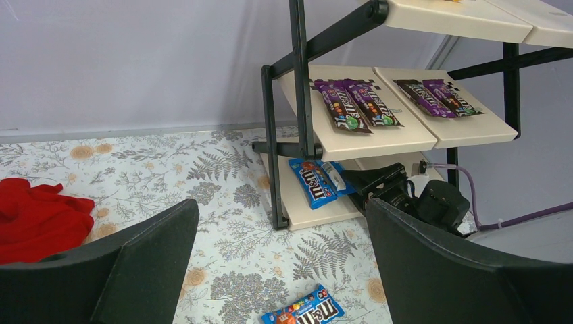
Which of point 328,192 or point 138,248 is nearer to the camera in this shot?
point 138,248

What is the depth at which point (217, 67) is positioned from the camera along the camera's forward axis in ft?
2.08

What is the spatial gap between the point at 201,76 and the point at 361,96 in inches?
13.76

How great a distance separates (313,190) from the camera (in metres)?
0.61

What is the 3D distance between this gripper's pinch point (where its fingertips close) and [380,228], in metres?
0.05

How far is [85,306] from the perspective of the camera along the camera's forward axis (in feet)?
0.21

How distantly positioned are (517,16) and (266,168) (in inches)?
19.84

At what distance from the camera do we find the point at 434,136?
52.1cm

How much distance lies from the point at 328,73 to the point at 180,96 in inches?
13.10

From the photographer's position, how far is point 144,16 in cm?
51.3

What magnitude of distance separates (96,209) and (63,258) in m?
0.54

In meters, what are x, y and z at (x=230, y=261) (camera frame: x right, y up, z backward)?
(-0.103, -0.171, -0.515)

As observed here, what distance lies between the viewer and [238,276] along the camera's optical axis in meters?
0.50

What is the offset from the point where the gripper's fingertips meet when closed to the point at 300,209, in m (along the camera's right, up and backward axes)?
(0.027, -0.072, -0.444)

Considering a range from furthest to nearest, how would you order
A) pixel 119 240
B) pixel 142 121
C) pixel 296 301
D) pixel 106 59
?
pixel 142 121 → pixel 106 59 → pixel 296 301 → pixel 119 240

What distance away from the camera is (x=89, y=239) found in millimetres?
481

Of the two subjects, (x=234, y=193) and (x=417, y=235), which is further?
(x=234, y=193)

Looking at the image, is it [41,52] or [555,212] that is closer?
[555,212]

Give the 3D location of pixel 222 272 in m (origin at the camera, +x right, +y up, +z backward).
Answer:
(-0.113, -0.185, -0.499)

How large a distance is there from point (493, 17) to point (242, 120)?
0.56m

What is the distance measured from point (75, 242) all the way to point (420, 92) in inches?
25.82

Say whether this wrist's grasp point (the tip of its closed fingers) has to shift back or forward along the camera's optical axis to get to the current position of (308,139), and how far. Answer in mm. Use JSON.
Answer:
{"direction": "forward", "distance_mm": 271}

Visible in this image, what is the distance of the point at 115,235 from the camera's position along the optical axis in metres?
0.09

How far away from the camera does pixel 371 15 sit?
0.940ft

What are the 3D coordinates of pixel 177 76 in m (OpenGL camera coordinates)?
(-0.237, 0.190, -0.619)

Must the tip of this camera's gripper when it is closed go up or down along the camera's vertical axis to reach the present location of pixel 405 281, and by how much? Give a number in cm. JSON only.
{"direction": "down", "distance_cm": 2.2}

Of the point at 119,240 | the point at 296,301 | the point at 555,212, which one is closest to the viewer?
the point at 119,240
